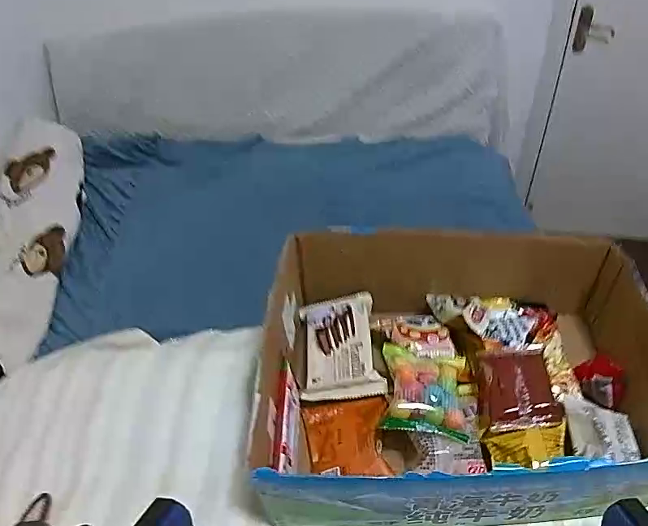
> Is the surface at (251, 231) out past 1.6 m from the camera? Yes or no?
No
> distance from camera to the white-grey packet @ (605, 433)?
Approximately 0.340 m
> How far is the white striped blanket @ (163, 420) from where the picture was taken?
Approximately 0.428 m
> How far does the orange bag @ (345, 433) lie from the point of view of this shot?
Approximately 0.390 m
